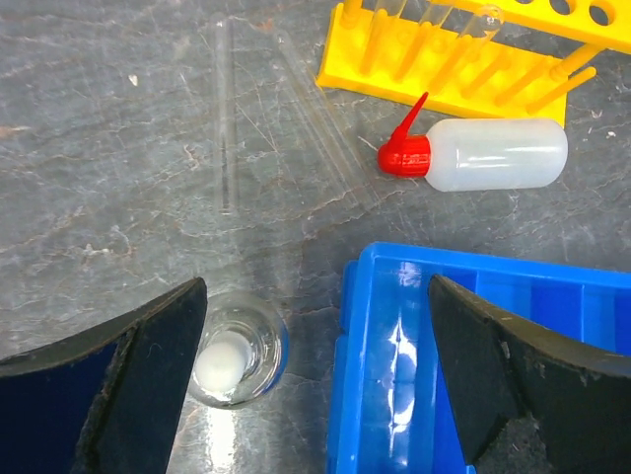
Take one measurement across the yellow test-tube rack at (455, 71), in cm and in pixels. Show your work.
True size ~ 23.2 cm
Edge pixels: (321, 62), (587, 62)
Size in pixels = 587 - 321 = 266 px
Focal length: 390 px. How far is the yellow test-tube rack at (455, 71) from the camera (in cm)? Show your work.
Depth = focal length * true size / size in pixels = 390 * 23.2 / 266 = 34.0 cm
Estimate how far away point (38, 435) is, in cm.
6.2
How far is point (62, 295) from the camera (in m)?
0.299
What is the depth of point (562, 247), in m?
0.354
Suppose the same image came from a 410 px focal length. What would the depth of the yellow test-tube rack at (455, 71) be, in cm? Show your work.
Depth = focal length * true size / size in pixels = 410 * 23.2 / 266 = 35.8 cm
